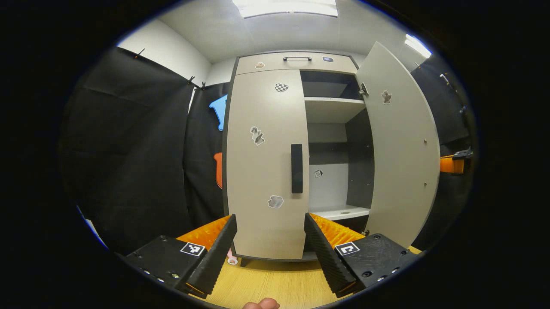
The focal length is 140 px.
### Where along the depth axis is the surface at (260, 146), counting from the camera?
39.5 centimeters

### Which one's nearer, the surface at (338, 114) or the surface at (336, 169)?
the surface at (338, 114)

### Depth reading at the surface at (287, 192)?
37.4 centimeters

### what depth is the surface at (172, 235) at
57.9 centimeters

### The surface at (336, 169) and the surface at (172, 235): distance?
113.9 centimeters

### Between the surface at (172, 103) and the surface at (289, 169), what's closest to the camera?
the surface at (289, 169)

